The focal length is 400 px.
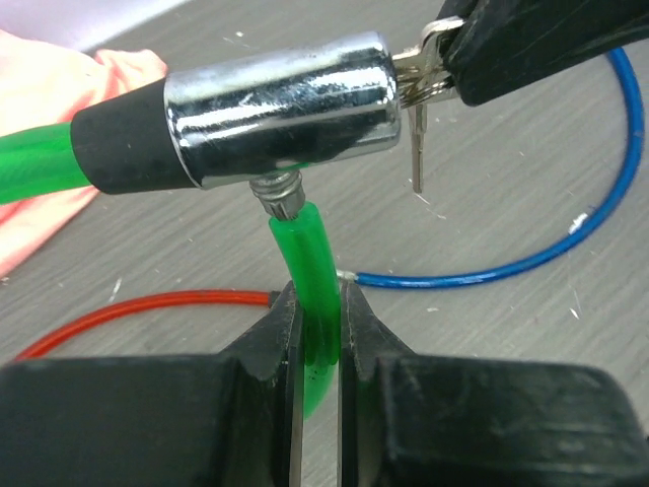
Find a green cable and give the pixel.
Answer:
(35, 162)

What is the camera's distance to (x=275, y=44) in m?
0.505

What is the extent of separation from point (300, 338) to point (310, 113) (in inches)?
2.34

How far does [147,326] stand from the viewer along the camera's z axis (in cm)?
36.1

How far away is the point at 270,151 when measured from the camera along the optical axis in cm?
7.1

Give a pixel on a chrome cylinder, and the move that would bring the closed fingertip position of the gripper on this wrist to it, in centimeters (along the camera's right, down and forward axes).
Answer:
(279,107), offset (-0.6, -4.1, -8.2)

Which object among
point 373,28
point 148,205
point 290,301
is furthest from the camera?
point 373,28

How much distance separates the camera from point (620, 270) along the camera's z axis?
0.364 m

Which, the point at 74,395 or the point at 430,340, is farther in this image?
the point at 430,340

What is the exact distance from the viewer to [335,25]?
1.688 feet

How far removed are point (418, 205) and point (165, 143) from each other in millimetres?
352

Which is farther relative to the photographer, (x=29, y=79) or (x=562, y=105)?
(x=562, y=105)

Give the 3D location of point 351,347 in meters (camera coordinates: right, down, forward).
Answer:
(0.006, 0.022, 0.087)

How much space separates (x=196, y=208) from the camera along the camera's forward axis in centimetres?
41.0

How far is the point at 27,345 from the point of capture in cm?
35.8

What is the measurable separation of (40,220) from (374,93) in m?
0.443

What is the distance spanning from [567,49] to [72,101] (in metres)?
0.476

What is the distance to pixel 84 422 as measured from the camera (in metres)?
0.032

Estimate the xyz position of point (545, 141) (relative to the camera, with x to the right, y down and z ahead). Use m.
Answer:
(0.238, -0.112, 0.426)
